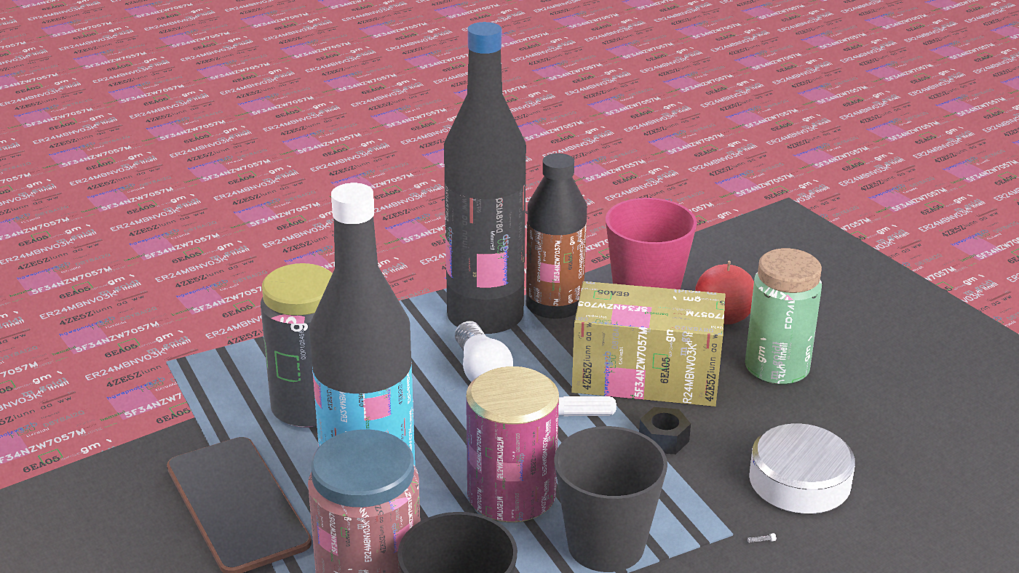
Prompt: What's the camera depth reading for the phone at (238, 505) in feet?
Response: 4.0 ft

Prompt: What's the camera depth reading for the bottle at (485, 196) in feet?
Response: 4.5 ft

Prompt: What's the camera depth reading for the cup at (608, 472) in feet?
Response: 4.0 ft

